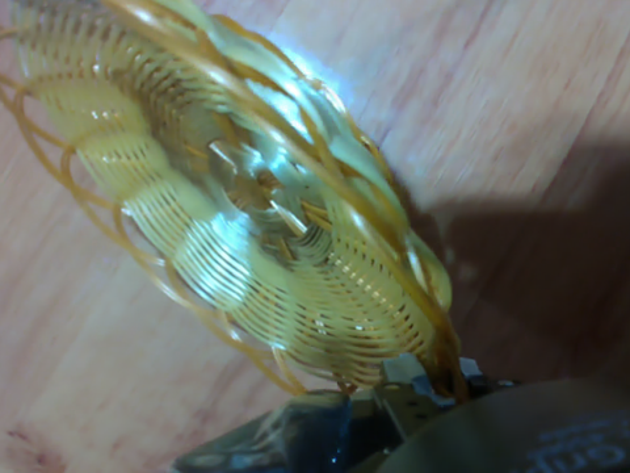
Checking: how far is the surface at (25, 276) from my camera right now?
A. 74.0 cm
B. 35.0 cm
B

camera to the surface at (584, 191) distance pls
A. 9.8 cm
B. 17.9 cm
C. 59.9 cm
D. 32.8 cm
D

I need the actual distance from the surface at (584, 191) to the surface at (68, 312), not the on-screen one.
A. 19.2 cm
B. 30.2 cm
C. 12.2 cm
B

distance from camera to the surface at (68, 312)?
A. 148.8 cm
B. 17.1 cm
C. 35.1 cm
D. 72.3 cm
C

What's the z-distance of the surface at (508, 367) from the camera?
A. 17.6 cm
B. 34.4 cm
B

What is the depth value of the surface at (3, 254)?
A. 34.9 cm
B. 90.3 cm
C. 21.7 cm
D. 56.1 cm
A

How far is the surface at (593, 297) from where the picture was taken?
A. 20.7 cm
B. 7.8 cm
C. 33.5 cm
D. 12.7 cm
C

